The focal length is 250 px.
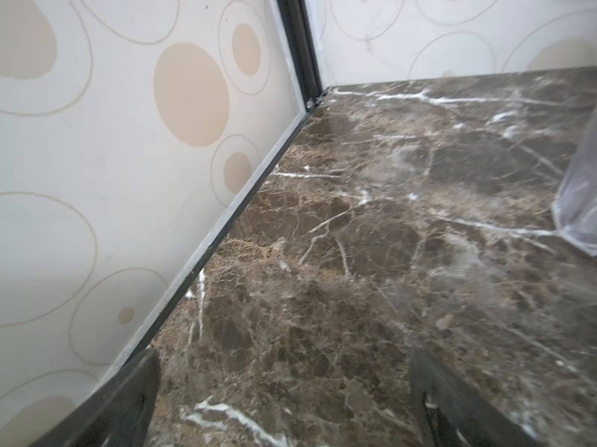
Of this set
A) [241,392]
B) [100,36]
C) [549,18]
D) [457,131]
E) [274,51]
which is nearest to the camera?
[241,392]

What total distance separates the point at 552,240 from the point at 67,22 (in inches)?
15.52

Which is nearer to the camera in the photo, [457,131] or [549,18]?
[457,131]

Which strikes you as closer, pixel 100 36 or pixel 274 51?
pixel 100 36

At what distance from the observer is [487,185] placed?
224 mm

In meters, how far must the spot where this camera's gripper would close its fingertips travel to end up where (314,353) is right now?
0.09

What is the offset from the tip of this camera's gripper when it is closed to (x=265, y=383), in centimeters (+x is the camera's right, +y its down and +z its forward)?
(-1.8, 5.6, 8.1)

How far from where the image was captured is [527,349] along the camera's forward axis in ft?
0.50

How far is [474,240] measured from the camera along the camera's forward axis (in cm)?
19.8

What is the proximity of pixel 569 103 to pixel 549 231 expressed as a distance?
0.15m

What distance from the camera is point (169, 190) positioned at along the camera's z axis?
28.9 cm

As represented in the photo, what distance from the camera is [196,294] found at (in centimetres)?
23.9

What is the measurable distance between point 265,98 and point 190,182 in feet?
0.60

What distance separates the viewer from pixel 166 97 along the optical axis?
267mm

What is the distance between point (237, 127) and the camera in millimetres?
358

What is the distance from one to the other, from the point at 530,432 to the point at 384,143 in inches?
9.75

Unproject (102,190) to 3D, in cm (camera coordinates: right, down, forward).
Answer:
(-19.0, -3.0, 23.1)

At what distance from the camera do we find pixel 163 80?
0.854 feet

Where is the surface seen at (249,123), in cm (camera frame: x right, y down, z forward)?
(-7.6, -14.2, 37.6)

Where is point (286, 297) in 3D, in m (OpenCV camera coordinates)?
(-0.011, 0.059, 0.212)

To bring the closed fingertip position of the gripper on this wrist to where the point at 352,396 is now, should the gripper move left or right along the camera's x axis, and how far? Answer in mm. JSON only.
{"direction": "right", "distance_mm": 39}

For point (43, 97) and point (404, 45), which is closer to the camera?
point (43, 97)

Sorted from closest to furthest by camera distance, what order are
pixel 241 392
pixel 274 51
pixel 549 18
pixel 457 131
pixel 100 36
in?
pixel 241 392 → pixel 100 36 → pixel 457 131 → pixel 549 18 → pixel 274 51

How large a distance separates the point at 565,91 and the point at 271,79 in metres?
0.35

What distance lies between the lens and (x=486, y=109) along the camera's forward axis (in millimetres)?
281

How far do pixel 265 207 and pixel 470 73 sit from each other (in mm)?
330

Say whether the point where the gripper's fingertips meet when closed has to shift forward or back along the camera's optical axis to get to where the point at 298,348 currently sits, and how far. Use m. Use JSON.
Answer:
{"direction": "forward", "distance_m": 0.090}
